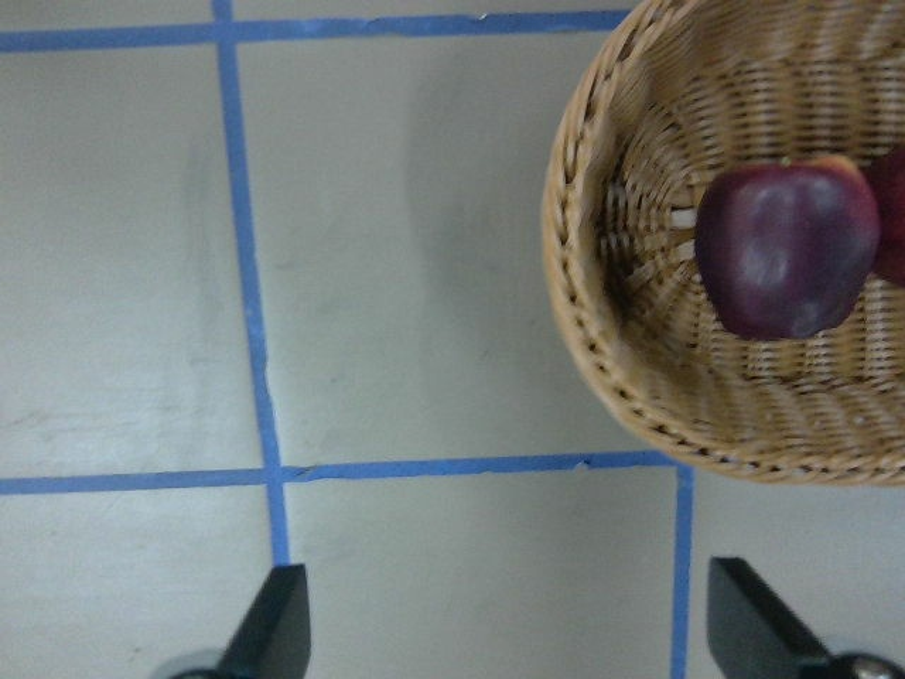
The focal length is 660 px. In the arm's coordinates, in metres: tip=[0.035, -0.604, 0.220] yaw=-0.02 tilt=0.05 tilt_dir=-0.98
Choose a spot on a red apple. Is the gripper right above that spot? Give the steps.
Red apple: pixel (884, 176)
Where the gripper would land: (468, 391)
Gap right in the image: about 0.194 m
Gap up in the image: about 0.108 m
Image right, in the arm's axes = (cos(yaw), sin(yaw)) = (cos(-0.02), sin(-0.02)) = (1.000, -0.020)
Image up, in the arm's axes = (-sin(yaw), cos(yaw)) = (0.020, 1.000)
Move = gap right * image right + gap up * image up = 0.194 * (1.000, -0.020) + 0.108 * (0.020, 1.000) = (0.196, 0.104) m
New position = tip + move = (0.035, -0.604) + (0.196, 0.104) = (0.231, -0.500) m
Distance to move = sqrt(0.196^2 + 0.104^2) = 0.222 m
Lined up (within 0.02 m)? 0.222 >= 0.02, so no
